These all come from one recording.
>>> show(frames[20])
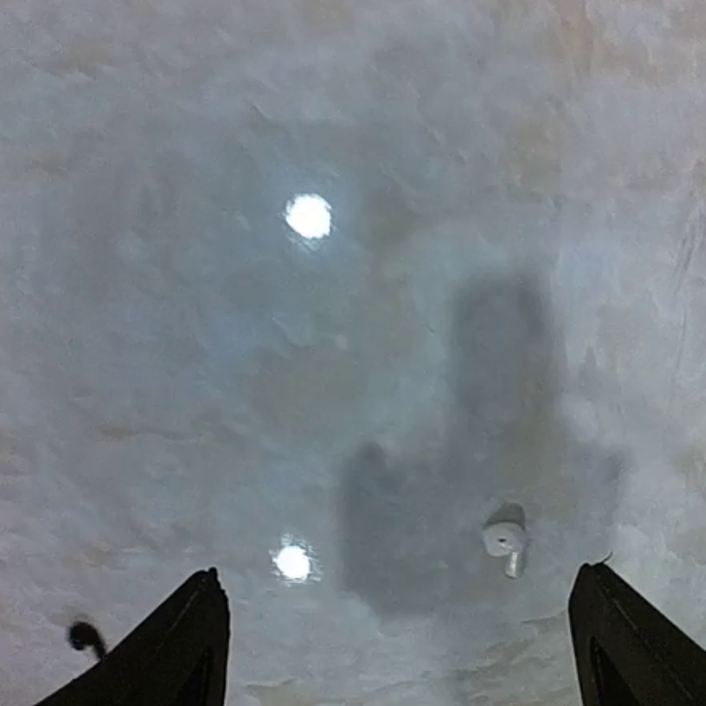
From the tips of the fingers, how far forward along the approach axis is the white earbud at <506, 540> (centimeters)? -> Approx. 10.3 centimeters.
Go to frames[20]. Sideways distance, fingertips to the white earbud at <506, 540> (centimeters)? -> 5.0 centimeters right, more or less.
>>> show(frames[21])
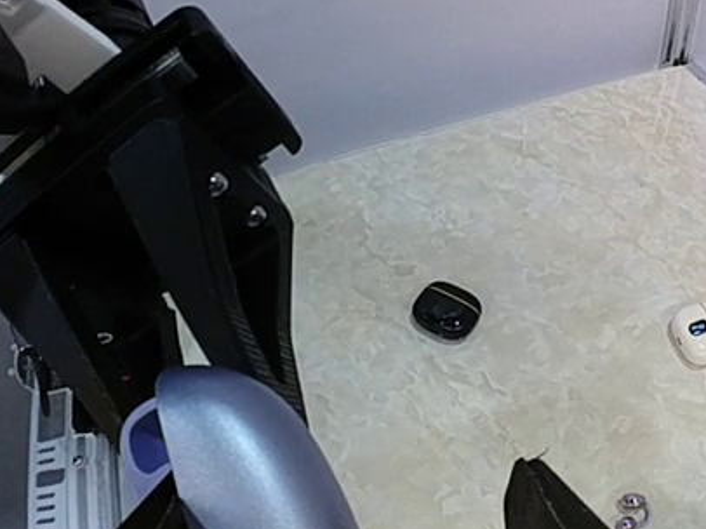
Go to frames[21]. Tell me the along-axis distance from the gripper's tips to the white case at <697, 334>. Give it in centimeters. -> About 25.5 centimeters along the axis.
